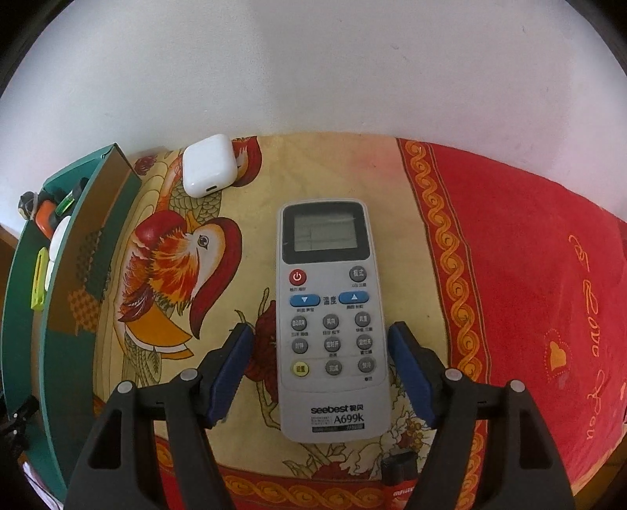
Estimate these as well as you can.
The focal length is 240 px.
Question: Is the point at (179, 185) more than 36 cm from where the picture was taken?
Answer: no

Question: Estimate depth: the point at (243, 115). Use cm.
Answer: That's 16.3 cm.

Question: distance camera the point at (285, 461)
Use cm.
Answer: The camera is 9.6 cm from the point at (285, 461).

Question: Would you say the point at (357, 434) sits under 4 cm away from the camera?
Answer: no

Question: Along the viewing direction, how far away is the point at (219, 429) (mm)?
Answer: About 102 mm from the camera.

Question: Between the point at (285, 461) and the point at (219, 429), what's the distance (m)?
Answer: About 0.040 m, straight-line.

